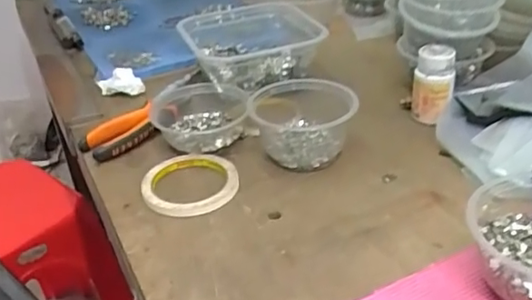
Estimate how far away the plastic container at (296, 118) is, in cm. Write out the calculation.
Opposite edges: (247, 108), (359, 108)
Actual size: about 12.4 cm
Size in pixels = 359 - 247 = 112 px
Focal length: about 560 px
Distance = focal length * actual size / size in pixels = 560 * 12.4 / 112 = 62.0 cm
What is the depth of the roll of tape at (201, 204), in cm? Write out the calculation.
Opposite edges: (141, 194), (239, 177)
Actual size: about 10.3 cm
Size in pixels = sqrt((239 - 141)^2 + (194 - 177)^2) = 99 px
Distance = focal length * actual size / size in pixels = 560 * 10.3 / 99 = 58.3 cm
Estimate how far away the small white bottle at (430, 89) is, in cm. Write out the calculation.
Opposite edges: (438, 44), (429, 125)
Actual size: about 9.4 cm
Size in pixels = sqrt((438 - 429)^2 + (125 - 44)^2) = 81 px
Distance = focal length * actual size / size in pixels = 560 * 9.4 / 81 = 65.0 cm
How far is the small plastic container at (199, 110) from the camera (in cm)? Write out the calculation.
Opposite edges: (150, 116), (246, 116)
Actual size: about 11.4 cm
Size in pixels = 246 - 150 = 96 px
Distance = focal length * actual size / size in pixels = 560 * 11.4 / 96 = 66.5 cm
